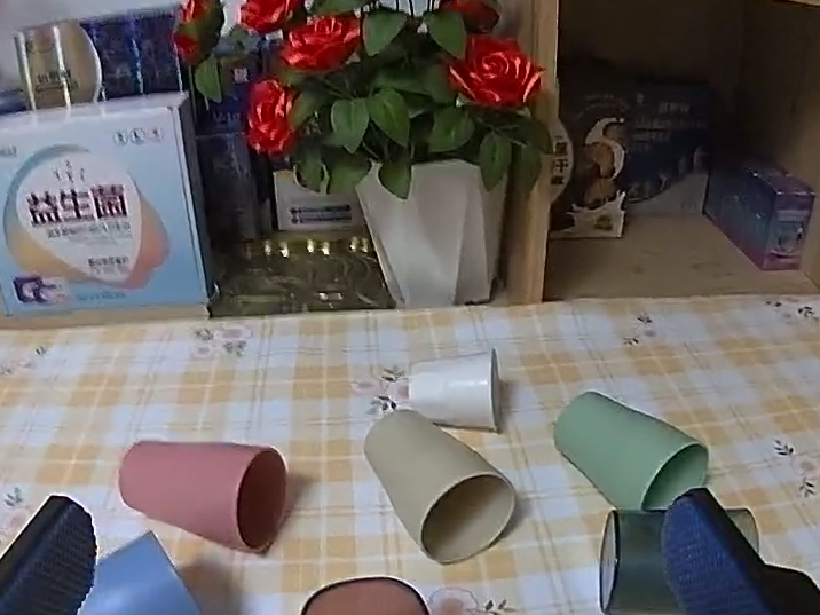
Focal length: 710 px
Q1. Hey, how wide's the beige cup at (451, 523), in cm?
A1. 6.2 cm

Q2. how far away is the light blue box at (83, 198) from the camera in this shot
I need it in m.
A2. 0.735 m

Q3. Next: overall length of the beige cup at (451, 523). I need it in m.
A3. 0.117 m

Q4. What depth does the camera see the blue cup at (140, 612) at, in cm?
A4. 34.5 cm

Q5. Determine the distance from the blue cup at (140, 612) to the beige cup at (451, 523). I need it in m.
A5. 0.217 m

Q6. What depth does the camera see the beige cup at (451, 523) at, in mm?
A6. 462 mm

